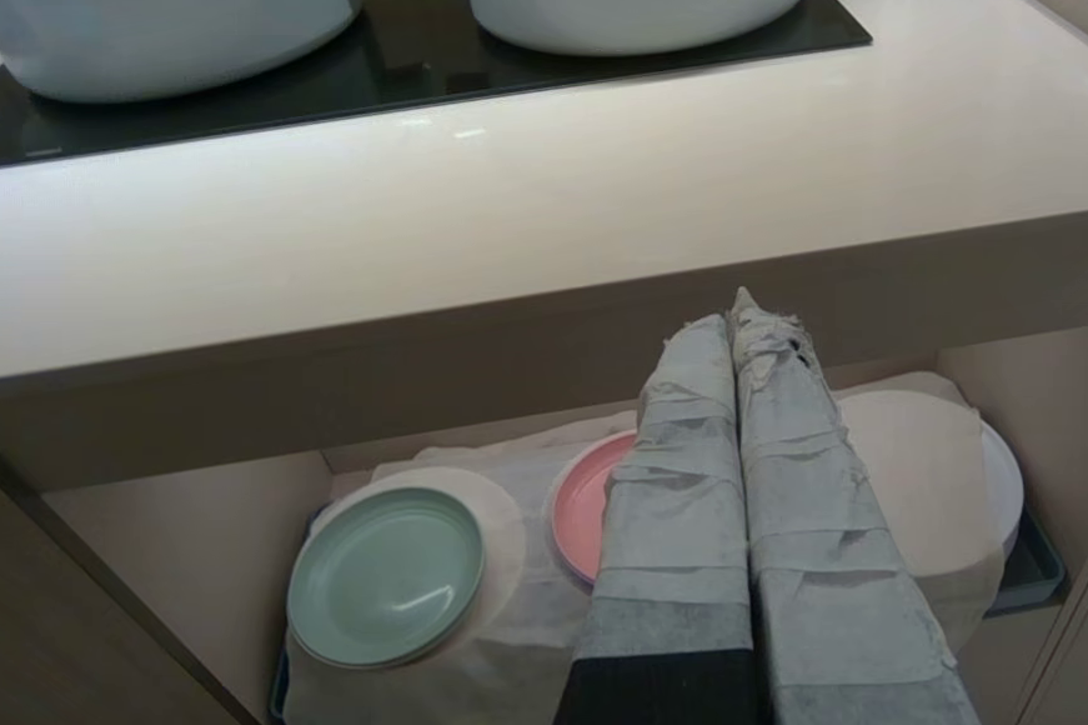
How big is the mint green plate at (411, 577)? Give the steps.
Physical size: about 18.6 cm
Opposite edges: (292, 574), (480, 580)
Apparent size = sqrt((480 - 292)^2 + (580 - 574)^2) = 188 px
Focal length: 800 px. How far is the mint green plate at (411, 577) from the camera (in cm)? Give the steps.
Distance from the camera = focal length * physical size / apparent size = 800 * 18.6 / 188 = 79.1 cm
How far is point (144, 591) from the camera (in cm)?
58.2
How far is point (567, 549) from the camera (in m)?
0.776
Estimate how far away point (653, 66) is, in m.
0.641
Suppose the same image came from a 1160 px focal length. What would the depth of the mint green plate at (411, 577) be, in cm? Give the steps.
Distance from the camera = focal length * physical size / apparent size = 1160 * 18.6 / 188 = 114.8 cm
